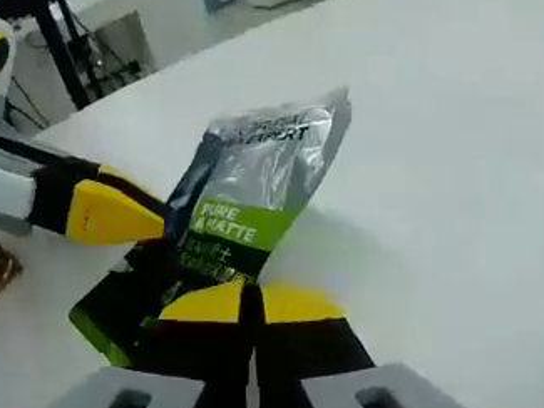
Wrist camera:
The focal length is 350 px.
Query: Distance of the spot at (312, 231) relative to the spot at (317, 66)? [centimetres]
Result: 21.7 centimetres
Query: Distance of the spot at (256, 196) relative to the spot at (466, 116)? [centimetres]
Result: 19.6 centimetres
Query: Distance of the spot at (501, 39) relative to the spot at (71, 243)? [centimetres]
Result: 47.9 centimetres
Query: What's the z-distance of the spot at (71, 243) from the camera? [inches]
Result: 8.4 inches
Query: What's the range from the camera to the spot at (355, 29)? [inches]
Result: 16.0 inches
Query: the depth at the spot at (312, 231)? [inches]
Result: 7.5 inches
